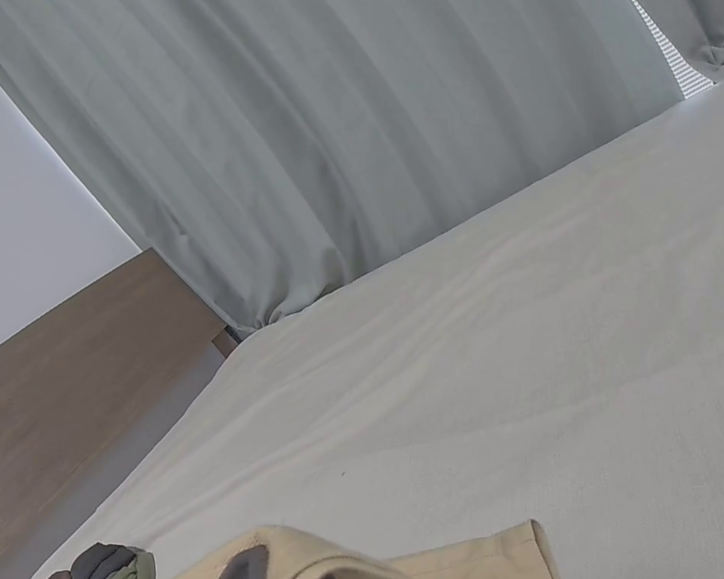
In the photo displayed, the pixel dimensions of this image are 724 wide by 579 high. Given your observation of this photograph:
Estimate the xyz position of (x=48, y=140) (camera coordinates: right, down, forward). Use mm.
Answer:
(-1080, -583, 1094)

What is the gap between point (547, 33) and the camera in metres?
0.735

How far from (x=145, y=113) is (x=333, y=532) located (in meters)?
1.232

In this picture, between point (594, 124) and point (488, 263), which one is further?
point (594, 124)

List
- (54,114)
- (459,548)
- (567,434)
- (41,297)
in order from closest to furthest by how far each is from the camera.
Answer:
(459,548), (567,434), (41,297), (54,114)

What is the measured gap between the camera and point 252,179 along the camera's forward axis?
1.069 m

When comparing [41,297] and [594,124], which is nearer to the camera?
[594,124]

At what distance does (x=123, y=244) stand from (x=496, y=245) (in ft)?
3.944

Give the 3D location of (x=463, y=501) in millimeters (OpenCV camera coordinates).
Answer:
(80, 150, 262)

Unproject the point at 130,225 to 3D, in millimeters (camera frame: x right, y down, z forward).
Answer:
(-781, -243, 1204)

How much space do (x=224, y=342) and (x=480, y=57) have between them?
111.8cm

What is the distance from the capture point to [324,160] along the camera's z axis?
104.7 centimetres

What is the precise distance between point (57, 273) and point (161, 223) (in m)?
0.381

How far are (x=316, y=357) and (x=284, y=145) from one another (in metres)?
0.584

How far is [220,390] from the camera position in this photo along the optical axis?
950 mm

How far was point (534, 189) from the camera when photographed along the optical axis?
0.820 metres

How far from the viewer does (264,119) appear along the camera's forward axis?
97.7 centimetres

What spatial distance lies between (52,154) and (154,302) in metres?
0.727

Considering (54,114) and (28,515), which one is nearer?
(28,515)

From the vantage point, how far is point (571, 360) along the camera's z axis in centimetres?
32.8

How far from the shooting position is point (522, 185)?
904 mm

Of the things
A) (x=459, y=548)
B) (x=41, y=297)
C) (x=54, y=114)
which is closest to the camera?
(x=459, y=548)

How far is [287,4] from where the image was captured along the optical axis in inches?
32.23
